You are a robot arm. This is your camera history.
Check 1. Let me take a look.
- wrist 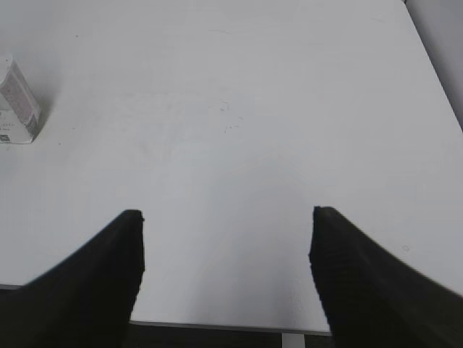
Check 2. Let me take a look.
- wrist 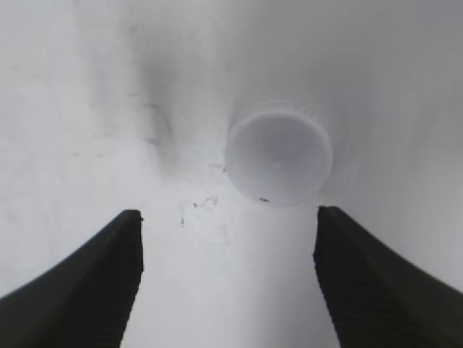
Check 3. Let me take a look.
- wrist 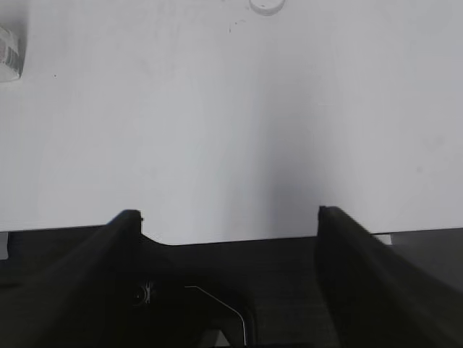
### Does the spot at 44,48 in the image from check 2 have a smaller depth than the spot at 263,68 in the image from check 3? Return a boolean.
True

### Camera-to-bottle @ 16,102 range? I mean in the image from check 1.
Approx. 0.393 m

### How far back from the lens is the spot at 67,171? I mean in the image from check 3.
Approx. 0.370 m

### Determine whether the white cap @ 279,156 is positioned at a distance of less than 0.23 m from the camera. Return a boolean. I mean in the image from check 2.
True

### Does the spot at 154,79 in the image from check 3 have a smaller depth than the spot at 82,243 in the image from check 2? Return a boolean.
False

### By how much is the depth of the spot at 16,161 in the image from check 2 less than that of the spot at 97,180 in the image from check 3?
0.214 m

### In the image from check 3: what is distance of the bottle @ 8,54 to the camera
Approx. 0.377 m

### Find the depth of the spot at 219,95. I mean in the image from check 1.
Approx. 0.502 m

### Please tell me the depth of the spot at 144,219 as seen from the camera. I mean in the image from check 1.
Approx. 0.385 m

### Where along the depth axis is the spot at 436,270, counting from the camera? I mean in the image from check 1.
Approx. 0.369 m

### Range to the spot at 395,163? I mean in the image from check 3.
Approx. 0.349 m

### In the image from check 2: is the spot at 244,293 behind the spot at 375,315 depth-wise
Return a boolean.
True

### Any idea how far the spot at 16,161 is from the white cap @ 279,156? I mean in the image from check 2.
Approx. 0.111 m

